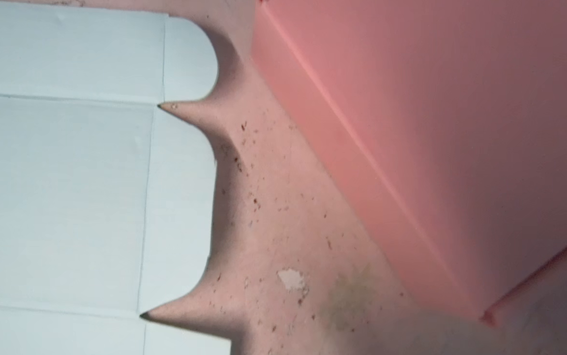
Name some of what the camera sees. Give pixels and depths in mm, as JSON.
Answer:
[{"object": "closed pink box", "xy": [468, 130], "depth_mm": 142}]

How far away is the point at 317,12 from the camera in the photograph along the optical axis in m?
0.141

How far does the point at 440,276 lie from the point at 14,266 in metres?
0.200

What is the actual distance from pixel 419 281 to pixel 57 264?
177 millimetres

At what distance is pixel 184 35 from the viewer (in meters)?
0.177

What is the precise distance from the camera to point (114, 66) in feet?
0.555

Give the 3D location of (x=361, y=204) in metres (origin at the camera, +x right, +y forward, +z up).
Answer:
(0.036, 0.163, -0.013)

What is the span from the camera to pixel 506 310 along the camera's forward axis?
13.3 cm

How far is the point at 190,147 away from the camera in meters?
0.166

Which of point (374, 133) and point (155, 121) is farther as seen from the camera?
point (155, 121)

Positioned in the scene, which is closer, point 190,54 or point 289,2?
point 289,2

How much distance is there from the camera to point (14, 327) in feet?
0.460

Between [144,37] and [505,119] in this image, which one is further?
[144,37]

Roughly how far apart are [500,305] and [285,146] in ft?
0.362

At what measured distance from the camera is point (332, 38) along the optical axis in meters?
0.140

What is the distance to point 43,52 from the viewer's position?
16.6 cm

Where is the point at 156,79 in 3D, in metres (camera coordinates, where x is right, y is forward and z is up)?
(-0.066, 0.171, 0.046)

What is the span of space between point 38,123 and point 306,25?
0.455 feet
